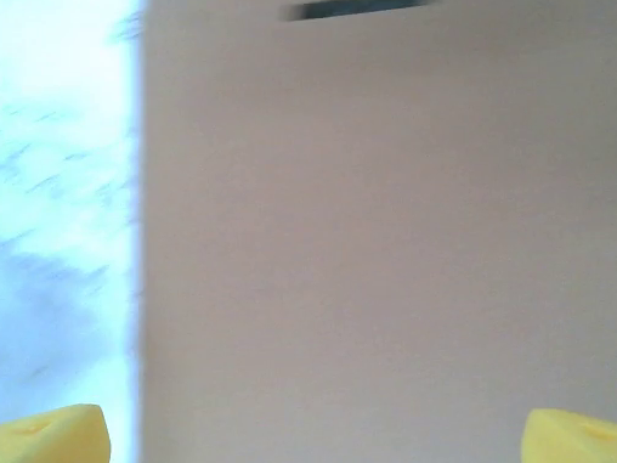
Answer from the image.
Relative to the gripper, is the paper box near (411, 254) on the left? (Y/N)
N
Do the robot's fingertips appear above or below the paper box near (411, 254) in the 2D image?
below
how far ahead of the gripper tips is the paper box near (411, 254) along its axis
around 11.3 centimeters
